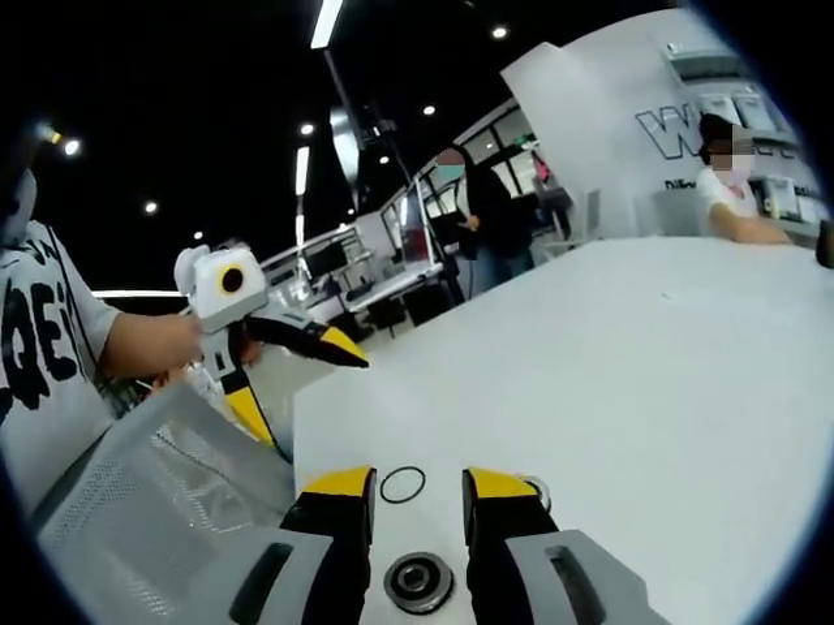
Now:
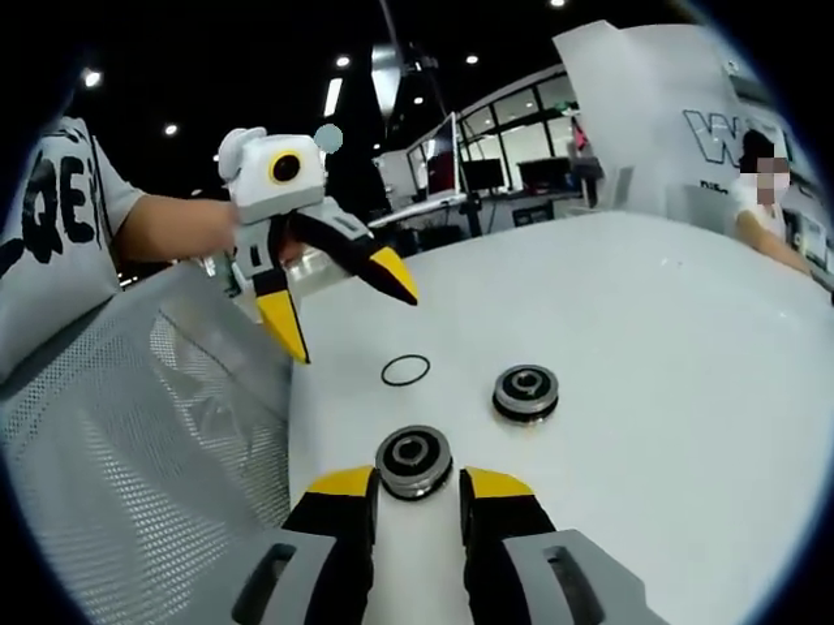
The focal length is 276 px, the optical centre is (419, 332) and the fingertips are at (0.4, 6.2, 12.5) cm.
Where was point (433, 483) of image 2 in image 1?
[438, 602]
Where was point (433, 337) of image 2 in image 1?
[426, 425]
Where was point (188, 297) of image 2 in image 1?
[179, 414]
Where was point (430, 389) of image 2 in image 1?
[427, 502]
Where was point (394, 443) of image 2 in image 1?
[398, 570]
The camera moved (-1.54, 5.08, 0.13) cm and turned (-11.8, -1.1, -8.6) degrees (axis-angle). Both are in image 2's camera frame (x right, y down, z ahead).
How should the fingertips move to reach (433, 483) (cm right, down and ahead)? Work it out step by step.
Match in image 1: (438, 602)
Lens distortion: too large to triangulate
Depth ≈ 12.2 cm
Right of the camera ≈ 0.7 cm
Down from the camera ≈ 7.5 cm
Offset = (right, down, depth) - fingertips = (0.7, 7.5, 12.2) - (0.4, 6.2, 12.5) = (0.3, 1.3, -0.3) cm
Between the fingers? maybe
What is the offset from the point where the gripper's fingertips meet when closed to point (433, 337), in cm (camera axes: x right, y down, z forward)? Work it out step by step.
Match in image 1: (426, 425)
Lens distortion: too large to triangulate
Depth ≈ 27.6 cm
Right of the camera = (x - centre x) · depth / focal length = (433 - 419) · 27.6 / 276 = 1.4 cm
Down from the camera = (y - centre y) · depth / focal length = (337 - 332) · 27.6 / 276 = 0.5 cm
Offset = (right, down, depth) - fingertips = (1.4, 0.5, 27.6) - (0.4, 6.2, 12.5) = (1.0, -5.7, 15.1) cm
Between the fingers? no
